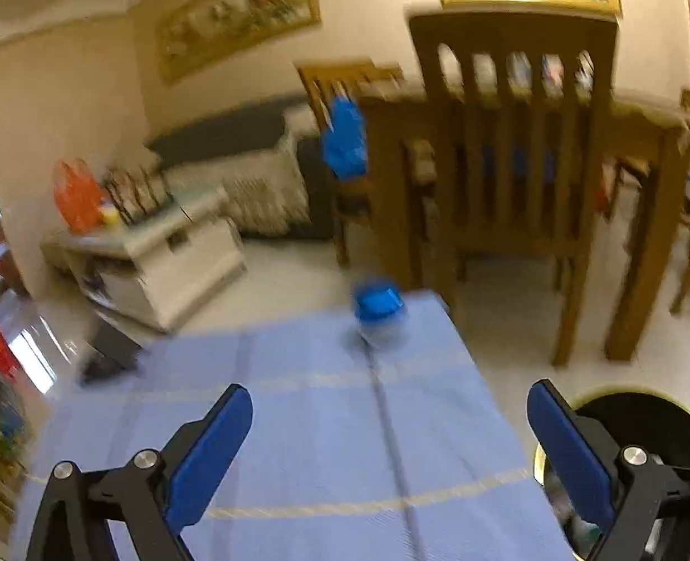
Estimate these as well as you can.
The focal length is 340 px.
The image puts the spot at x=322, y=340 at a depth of 0.43 metres.
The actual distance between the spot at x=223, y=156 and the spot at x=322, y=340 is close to 2.50 metres.
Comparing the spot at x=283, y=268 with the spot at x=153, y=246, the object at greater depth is the spot at x=283, y=268.
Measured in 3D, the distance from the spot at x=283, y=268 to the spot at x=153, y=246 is 0.63 metres.
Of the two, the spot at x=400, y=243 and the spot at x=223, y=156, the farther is the spot at x=223, y=156.
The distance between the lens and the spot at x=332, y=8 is 1.84 metres.
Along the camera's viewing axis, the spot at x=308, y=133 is 1.59 metres out.
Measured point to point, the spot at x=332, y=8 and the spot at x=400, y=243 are 2.05 metres apart.
